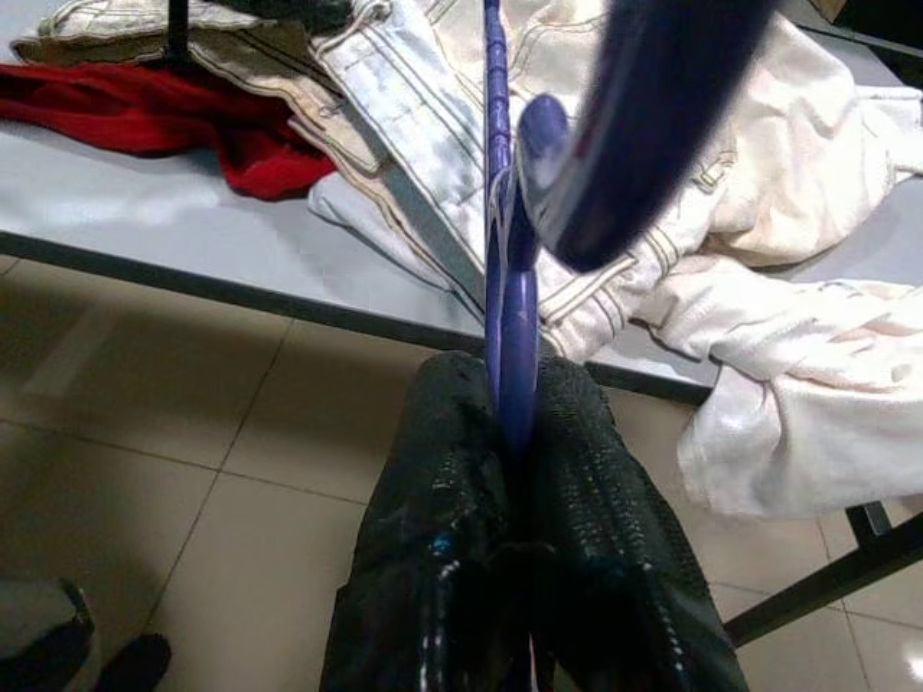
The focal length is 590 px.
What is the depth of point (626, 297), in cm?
24.7
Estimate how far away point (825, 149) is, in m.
0.398
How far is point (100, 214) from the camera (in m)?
0.285
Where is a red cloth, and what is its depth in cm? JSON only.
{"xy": [133, 108], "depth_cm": 31.4}
